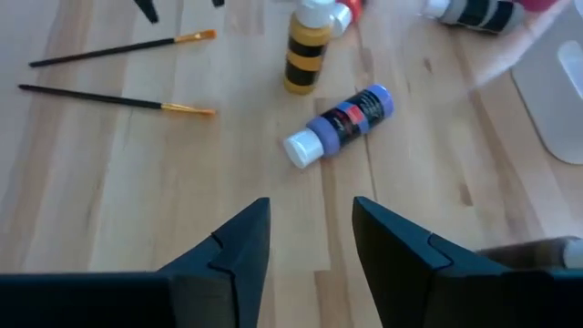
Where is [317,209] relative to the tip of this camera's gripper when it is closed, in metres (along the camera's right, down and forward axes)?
(0.012, 0.021, 0.134)

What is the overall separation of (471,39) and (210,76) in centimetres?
29.2

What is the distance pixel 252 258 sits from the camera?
73 millimetres

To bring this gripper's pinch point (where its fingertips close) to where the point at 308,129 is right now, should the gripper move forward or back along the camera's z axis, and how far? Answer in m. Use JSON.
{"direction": "forward", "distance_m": 0.131}

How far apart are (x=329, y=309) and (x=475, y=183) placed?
170 mm

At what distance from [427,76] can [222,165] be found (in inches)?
8.95

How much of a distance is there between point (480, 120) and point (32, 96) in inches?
16.49

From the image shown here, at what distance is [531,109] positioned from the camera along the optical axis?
29.5 cm

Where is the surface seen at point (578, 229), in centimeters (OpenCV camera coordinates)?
(25.1, 5.9, 25.4)

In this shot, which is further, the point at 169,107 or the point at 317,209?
the point at 169,107

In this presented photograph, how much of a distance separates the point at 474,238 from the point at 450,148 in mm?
82

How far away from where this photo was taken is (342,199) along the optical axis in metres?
0.248

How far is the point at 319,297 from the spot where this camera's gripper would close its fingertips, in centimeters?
13.6

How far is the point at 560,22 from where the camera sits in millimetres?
259

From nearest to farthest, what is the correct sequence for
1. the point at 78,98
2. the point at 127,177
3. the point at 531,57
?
the point at 127,177, the point at 78,98, the point at 531,57

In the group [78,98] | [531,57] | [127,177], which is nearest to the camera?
[127,177]

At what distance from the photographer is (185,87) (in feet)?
0.910

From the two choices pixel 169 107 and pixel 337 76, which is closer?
pixel 169 107

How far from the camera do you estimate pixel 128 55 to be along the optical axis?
0.287 m

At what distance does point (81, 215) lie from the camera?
0.739 ft

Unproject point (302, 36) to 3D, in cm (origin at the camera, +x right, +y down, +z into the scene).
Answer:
(1.0, -9.4, 22.3)

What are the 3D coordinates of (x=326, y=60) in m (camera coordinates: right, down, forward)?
(0.038, -0.103, 0.304)

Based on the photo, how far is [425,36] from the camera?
329 millimetres

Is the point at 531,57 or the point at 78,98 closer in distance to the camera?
the point at 78,98

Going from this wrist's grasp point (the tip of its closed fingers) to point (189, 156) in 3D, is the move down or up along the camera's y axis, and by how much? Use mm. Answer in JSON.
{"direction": "up", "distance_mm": 23}

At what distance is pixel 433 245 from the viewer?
2.74 inches

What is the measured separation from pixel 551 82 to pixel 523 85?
0.032 metres
